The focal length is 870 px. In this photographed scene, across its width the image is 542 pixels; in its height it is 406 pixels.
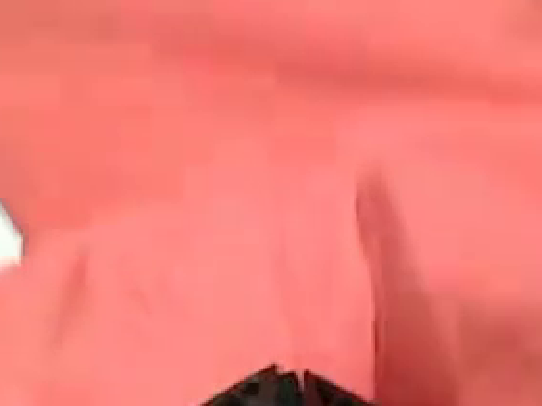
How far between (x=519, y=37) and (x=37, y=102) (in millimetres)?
93

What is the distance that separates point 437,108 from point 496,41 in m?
0.02

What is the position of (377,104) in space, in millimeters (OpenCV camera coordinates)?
(21, -19, 169)

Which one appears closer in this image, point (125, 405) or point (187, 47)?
point (187, 47)

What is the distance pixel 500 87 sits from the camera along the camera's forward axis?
0.541 feet

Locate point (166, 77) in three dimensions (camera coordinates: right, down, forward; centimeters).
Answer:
(-2.0, -2.4, 17.4)

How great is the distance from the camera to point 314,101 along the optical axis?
171 mm

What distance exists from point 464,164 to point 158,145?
0.06 metres

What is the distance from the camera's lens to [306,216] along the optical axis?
180 mm

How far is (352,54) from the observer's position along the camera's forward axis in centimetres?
16.7

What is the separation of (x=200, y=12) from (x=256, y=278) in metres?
0.06

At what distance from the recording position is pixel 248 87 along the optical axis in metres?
0.17

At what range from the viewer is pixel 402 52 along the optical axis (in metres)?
0.17

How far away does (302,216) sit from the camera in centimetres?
18.0

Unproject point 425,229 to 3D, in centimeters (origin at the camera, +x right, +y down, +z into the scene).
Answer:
(3.1, 0.5, 17.5)

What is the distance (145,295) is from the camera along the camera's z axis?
19.1 centimetres

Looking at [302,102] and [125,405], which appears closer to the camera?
[302,102]

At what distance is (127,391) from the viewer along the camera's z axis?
0.20 metres
